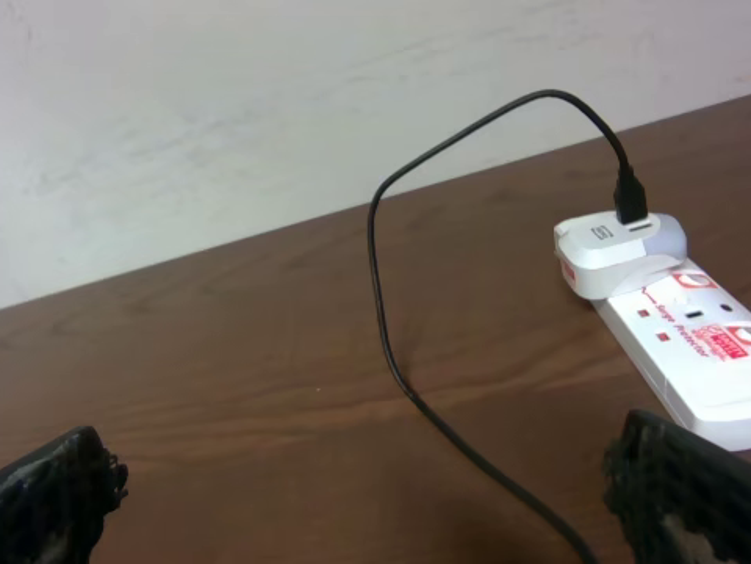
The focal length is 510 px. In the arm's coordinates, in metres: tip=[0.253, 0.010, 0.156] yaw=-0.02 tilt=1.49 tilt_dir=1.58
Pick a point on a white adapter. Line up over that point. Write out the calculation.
White adapter: at (615, 256)
Spot straight below the gripper: below the image
Gap right in the image: about 0.131 m
Gap up in the image: about 0.205 m
Image right, in the arm's axes = (cos(yaw), sin(yaw)) = (cos(-0.02), sin(-0.02)) = (1.000, -0.020)
Image up, in the arm's axes = (-sin(yaw), cos(yaw)) = (0.020, 1.000)
Move = gap right * image right + gap up * image up = 0.131 * (1.000, -0.020) + 0.205 * (0.020, 1.000) = (0.135, 0.202) m
Goal = tip + move = (0.253, 0.010) + (0.135, 0.202) = (0.388, 0.212) m
Length of the move = sqrt(0.135^2 + 0.202^2) = 0.243 m
Already lined up (within 0.02 m)? 0.243 >= 0.02, so no
